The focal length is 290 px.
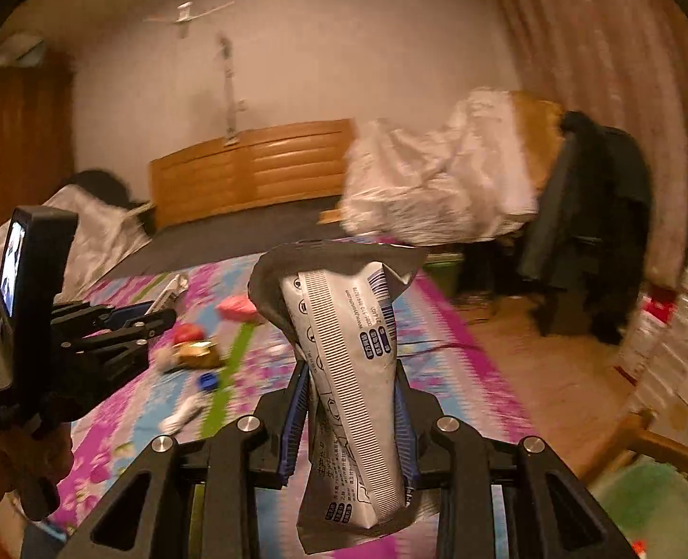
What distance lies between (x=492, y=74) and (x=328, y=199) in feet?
5.357

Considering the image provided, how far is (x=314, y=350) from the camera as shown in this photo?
0.107 meters

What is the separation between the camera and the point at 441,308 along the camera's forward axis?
584 millimetres

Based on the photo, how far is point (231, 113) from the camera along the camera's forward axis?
5.541ft

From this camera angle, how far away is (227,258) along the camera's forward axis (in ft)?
3.571

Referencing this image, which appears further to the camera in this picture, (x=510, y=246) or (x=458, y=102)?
(x=458, y=102)

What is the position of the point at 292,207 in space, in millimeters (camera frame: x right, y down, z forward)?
(-315, -446, 1764)

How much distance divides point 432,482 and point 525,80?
227.7cm

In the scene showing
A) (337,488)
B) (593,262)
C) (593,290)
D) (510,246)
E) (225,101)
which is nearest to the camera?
(337,488)

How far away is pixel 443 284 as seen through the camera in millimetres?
1375

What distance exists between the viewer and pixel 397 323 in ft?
1.786

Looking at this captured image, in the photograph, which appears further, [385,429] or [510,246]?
[510,246]

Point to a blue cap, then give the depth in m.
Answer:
[207, 381], 0.440 m

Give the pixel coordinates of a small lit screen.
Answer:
(13, 273)

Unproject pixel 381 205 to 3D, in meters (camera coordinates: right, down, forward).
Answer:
(0.165, -0.330, 1.265)

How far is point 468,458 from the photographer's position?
59mm

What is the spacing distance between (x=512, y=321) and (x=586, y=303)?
0.420 m

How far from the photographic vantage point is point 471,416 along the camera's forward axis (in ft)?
1.064

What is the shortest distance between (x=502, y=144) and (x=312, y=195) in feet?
4.047
